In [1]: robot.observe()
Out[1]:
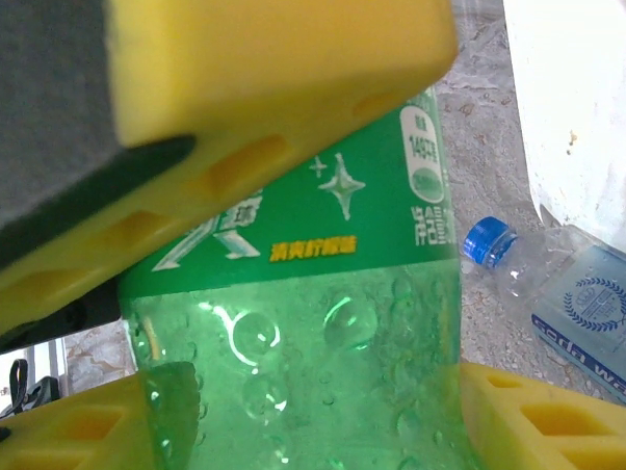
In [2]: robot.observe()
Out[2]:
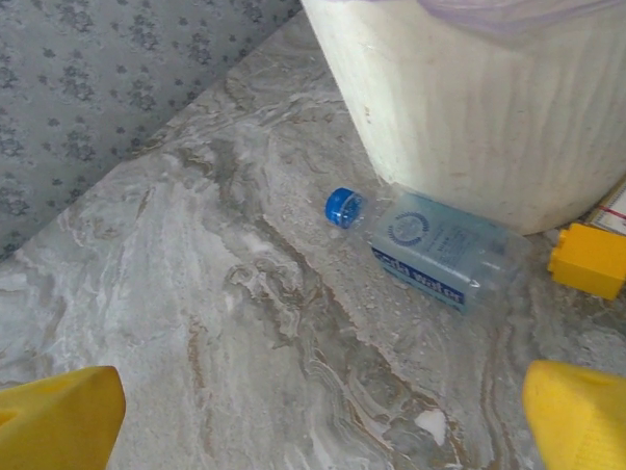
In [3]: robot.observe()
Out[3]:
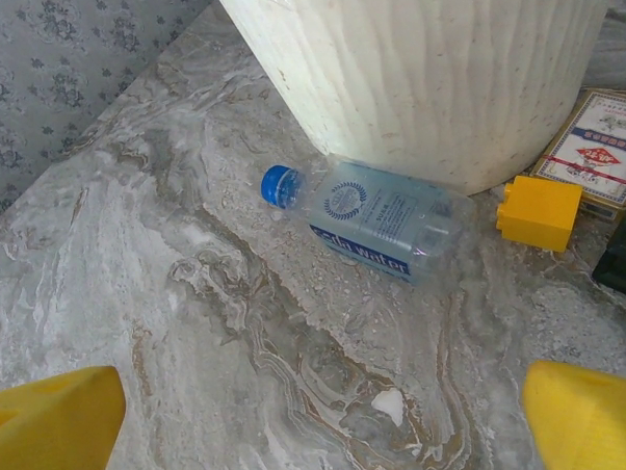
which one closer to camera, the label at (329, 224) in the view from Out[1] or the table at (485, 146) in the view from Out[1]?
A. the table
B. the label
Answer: B.
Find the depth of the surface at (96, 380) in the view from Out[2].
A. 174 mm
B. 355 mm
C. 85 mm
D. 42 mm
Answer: C.
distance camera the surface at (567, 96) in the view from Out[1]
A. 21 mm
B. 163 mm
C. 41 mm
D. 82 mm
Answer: B.
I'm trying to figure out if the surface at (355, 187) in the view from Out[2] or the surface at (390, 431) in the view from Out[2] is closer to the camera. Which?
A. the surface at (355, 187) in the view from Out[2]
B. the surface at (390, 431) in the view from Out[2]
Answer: B.
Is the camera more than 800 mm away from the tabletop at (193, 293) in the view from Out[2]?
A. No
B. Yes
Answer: A.
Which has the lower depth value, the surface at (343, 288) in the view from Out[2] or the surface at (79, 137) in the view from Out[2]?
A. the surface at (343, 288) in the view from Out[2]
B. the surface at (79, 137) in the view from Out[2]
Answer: A.
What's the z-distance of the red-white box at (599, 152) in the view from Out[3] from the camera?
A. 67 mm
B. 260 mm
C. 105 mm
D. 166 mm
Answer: B.
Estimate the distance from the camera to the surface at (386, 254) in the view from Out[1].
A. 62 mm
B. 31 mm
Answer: A.
